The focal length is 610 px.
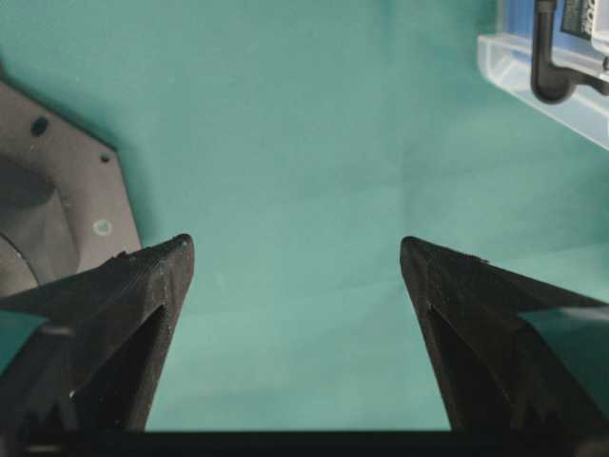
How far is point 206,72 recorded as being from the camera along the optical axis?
1.204ft

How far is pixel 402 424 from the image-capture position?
52.0cm

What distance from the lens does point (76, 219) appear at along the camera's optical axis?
0.38 metres

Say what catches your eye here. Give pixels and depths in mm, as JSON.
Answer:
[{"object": "dark mounting plate", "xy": [57, 210], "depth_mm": 380}]

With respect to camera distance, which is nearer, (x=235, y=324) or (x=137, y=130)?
(x=137, y=130)

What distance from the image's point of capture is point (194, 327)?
0.45 m

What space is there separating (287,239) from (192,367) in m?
0.13

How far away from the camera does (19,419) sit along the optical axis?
0.09 metres

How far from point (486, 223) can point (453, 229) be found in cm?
2.5

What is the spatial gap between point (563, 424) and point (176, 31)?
0.32m

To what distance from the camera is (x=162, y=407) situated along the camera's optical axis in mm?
473

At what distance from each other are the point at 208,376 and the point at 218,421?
0.05 meters

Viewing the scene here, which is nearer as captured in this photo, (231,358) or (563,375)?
(563,375)

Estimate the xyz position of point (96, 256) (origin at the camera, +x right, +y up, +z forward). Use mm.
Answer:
(-129, -21, 395)

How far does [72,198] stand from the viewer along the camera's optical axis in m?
0.38

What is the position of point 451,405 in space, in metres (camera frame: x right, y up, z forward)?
(0.034, -0.039, 0.131)

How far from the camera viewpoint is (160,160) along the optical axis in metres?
0.39

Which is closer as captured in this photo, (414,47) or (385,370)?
(414,47)
